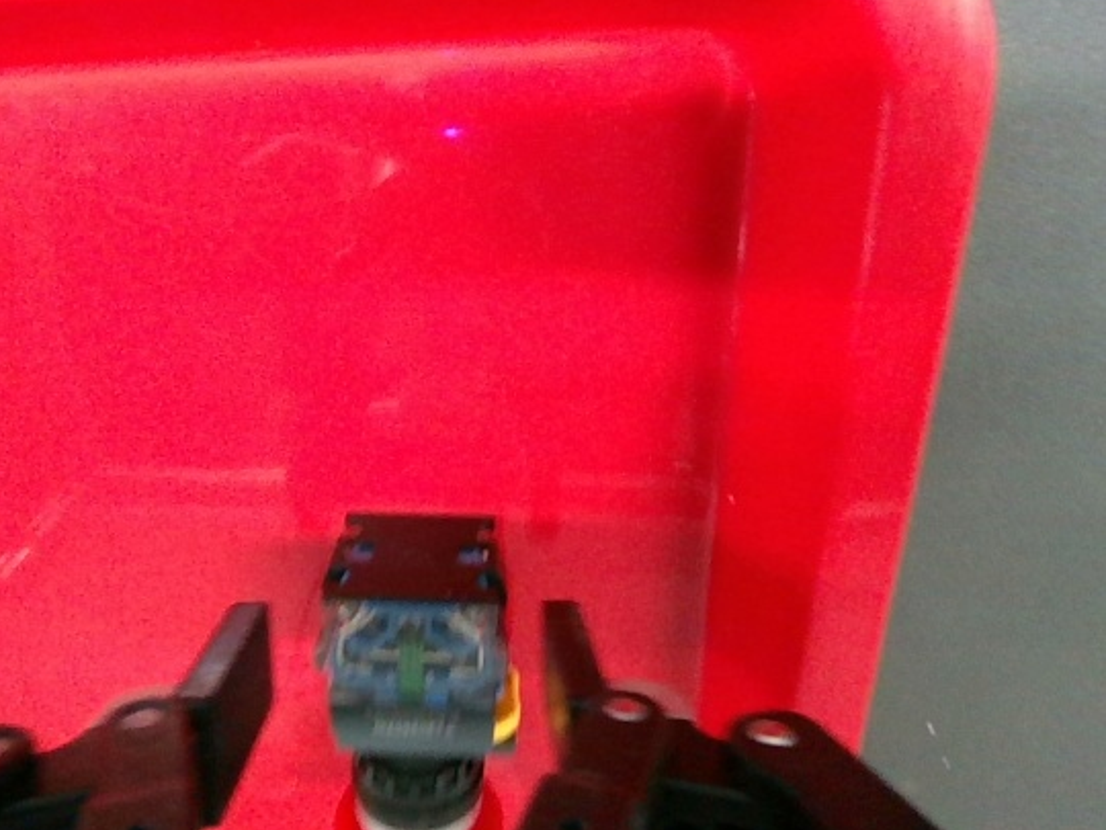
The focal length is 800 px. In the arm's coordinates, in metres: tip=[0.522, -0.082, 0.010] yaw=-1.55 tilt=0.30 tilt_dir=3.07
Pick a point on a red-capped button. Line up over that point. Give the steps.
Red-capped button: at (414, 599)
Spot straight below the gripper: (407, 675)
Error right in the image ≈ 0.003 m
Error up in the image ≈ 0.027 m
Image right, in the arm's axes = (cos(yaw), sin(yaw)) = (cos(-1.55), sin(-1.55)) = (0.021, -1.000)
Image up, in the arm's axes = (-sin(yaw), cos(yaw)) = (1.000, 0.021)
Move = error right × image right + error up × image up = 0.003 × (0.021, -1.000) + 0.027 × (1.000, 0.021) = (0.027, -0.002) m
Target = tip + move = (0.522, -0.082) + (0.027, -0.002) = (0.549, -0.084) m
Length of the move = √(0.027² + (-0.002)²) = 0.027 m
Lined up before the move (within 0.02 m)? 0.027 ≥ 0.02, so no
